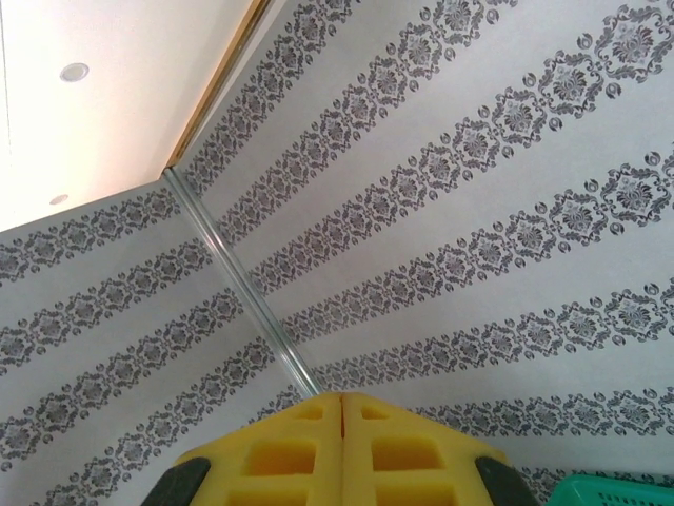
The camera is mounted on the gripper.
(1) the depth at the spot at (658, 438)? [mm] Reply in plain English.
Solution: The spot at (658, 438) has a depth from the camera of 525 mm.
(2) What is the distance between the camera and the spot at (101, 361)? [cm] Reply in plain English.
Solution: In camera coordinates, the spot at (101, 361) has a depth of 76.0 cm.
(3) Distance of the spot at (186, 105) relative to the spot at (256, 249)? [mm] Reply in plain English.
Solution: distance from the spot at (256, 249) to the spot at (186, 105) is roughly 2578 mm
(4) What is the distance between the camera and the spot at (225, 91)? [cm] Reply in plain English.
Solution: The range from the camera to the spot at (225, 91) is 311.9 cm.
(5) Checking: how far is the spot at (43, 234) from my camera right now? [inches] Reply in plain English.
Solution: The spot at (43, 234) sits 30.1 in from the camera.
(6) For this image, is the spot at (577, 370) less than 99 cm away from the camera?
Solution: Yes
